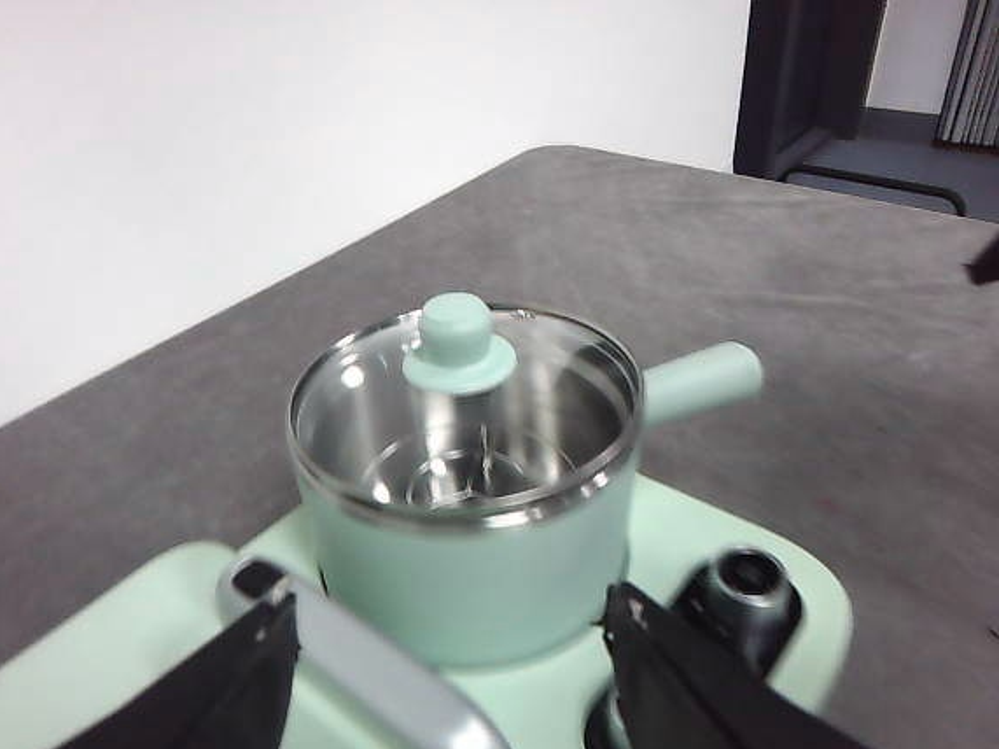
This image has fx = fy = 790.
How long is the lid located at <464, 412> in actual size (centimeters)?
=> 15.4
